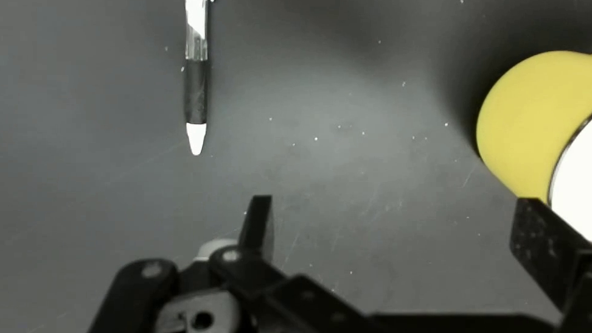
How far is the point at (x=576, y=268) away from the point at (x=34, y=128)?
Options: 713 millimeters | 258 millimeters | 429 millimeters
258 millimeters
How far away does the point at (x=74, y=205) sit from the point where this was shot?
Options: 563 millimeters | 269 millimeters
269 millimeters
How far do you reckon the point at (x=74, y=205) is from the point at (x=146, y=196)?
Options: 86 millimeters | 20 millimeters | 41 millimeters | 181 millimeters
41 millimeters
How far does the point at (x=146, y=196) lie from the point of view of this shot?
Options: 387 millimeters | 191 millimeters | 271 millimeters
271 millimeters
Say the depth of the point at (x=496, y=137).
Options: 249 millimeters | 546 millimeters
249 millimeters
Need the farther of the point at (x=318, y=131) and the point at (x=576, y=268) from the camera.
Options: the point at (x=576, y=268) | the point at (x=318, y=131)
the point at (x=318, y=131)
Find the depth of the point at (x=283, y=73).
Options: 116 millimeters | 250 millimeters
250 millimeters
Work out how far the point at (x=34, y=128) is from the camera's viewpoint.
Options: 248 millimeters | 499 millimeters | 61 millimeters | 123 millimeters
248 millimeters
